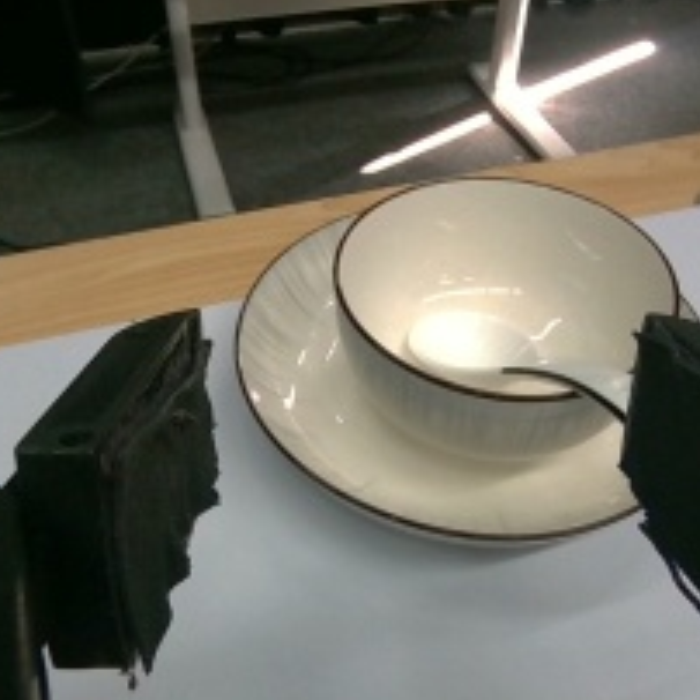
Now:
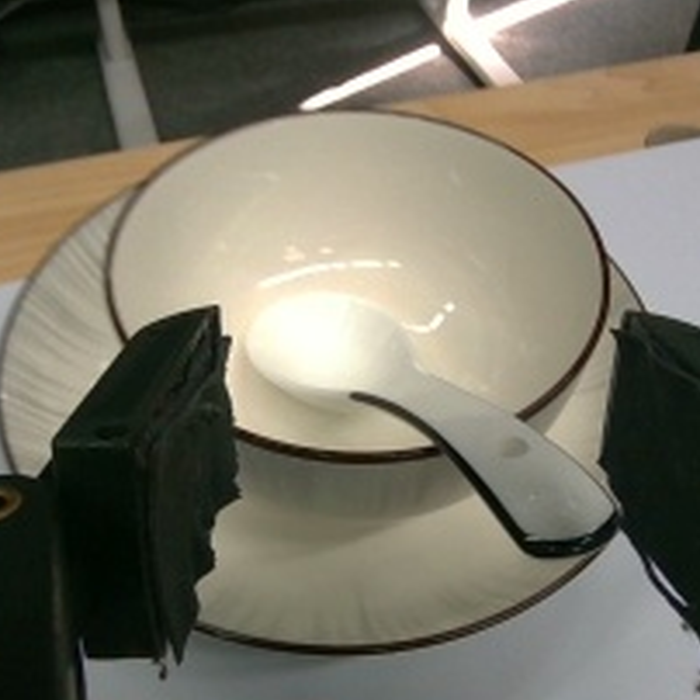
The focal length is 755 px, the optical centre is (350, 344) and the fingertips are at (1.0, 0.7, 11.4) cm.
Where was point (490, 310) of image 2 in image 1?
[589, 322]
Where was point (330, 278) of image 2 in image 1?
[467, 300]
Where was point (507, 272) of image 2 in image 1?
[602, 293]
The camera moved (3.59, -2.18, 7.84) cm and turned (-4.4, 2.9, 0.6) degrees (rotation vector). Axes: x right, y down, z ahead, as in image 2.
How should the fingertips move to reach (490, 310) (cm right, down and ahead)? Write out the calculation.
Match in image 1: (589, 322)
Lens distortion: small
With the camera's turn undone = (589, 322) rotated by (4.4, -2.9, -0.6) degrees = (548, 262)
Disparity in x = 548 - 490 = 58 px
Pixels from centre = 548 - 350 = 198 px
Depth = (focal length * move right - pixels from centre * move ahead) / disparity = (755 * 3.59 - 198 * 7.84) / 58 = (2710.45 - 1552.32) / 58 = 1158.13 / 58 = 20.0 cm
Right of the camera = (x - centre x) * depth / focal length = (490 - 350) * 20.0 / 755 = 3.7 cm
Down from the camera = (y - centre y) * depth / focal length = (310 - 344) * 20.0 / 755 = -0.9 cm
From the fingertips = (right, down, depth) - fingertips = (3.7, -0.9, 20.0) - (1.0, 0.7, 11.4) = (2.7, -1.6, 8.6) cm
Between the fingers? no
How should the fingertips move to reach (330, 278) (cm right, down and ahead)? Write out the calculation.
Match in image 1: (467, 300)
Lens distortion: small
With the camera's turn undone = (467, 300) rotated by (4.4, -2.9, -0.6) degrees = (428, 241)
Disparity in x = 428 - 330 = 98 px
Pixels from centre = 428 - 350 = 78 px
Depth = (focal length * move right - pixels from centre * move ahead) / disparity = (755 * 3.59 - 78 * 7.84) / 98 = (2710.45 - 611.52) / 98 = 2098.93 / 98 = 21.4 cm
Right of the camera = (x - centre x) * depth / focal length = (330 - 350) * 21.4 / 755 = -0.6 cm
Down from the camera = (y - centre y) * depth / focal length = (278 - 344) * 21.4 / 755 = -1.9 cm
From the fingertips = (right, down, depth) - fingertips = (-0.6, -1.9, 21.4) - (1.0, 0.7, 11.4) = (-1.6, -2.6, 10.0) cm
Between the fingers? no
